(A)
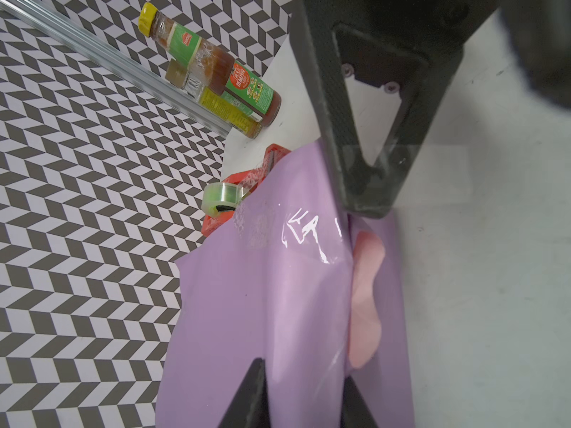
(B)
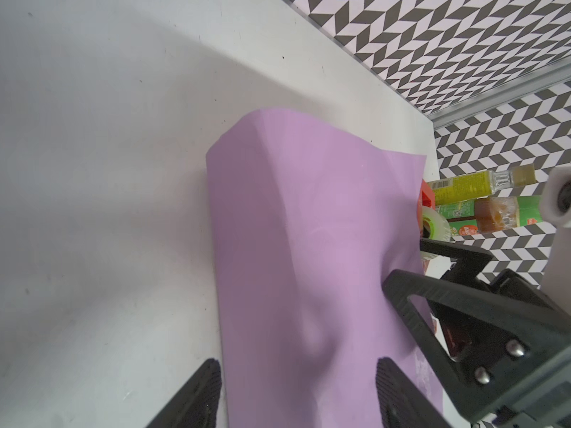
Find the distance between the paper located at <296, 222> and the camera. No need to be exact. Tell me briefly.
106 millimetres or so.

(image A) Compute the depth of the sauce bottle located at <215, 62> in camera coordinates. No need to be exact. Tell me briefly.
Its depth is about 352 millimetres.

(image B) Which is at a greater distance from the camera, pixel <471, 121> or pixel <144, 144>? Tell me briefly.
That's pixel <471, 121>.

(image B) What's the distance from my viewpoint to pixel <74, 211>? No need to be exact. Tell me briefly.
Approximately 113 millimetres.

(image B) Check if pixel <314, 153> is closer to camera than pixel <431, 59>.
Yep

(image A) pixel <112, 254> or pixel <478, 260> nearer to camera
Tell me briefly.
Pixel <478, 260> is in front.

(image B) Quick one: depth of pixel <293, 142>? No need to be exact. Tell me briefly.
Roughly 110 millimetres.

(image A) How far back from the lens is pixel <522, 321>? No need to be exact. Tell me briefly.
Roughly 97 millimetres.

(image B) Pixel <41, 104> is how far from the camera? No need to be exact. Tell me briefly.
114 millimetres.

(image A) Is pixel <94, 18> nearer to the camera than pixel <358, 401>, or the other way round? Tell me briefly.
Should be pixel <358, 401>.

